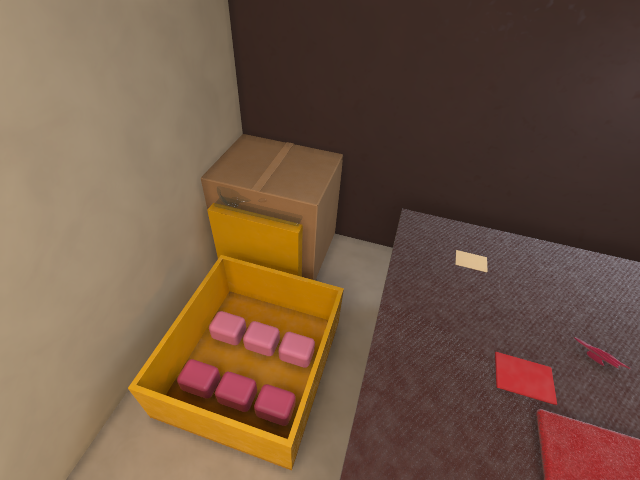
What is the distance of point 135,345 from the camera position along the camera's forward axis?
1.80 metres

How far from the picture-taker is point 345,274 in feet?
8.03

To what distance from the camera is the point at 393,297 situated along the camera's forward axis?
4.546 ft

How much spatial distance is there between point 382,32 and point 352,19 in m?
0.16

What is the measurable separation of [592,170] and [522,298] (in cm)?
96.9

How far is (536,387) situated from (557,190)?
1.28 m

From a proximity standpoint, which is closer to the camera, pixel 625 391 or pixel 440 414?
pixel 440 414

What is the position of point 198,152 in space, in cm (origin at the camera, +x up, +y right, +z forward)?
(46.4, -64.5, 192.4)

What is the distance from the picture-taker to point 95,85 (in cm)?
122.6

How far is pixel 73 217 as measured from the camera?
4.165 ft

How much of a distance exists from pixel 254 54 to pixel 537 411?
6.723 feet

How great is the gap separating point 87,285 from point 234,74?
1379 millimetres

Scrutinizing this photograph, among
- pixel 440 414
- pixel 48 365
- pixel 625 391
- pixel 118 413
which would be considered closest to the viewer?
pixel 440 414

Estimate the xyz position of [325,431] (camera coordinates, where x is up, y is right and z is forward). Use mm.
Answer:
(-920, 26, 1742)

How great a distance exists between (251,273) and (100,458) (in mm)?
1072

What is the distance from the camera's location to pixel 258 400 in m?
1.67

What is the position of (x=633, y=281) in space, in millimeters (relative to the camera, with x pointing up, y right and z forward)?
(-172, 1301, 1504)

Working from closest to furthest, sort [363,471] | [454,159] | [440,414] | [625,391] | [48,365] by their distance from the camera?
[363,471] < [440,414] < [625,391] < [48,365] < [454,159]

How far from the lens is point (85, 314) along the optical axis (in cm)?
143.3

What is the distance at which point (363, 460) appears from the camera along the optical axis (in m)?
0.99

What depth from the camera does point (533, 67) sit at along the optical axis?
5.412ft

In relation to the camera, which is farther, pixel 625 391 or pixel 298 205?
pixel 298 205

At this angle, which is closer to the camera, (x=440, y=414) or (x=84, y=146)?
(x=440, y=414)
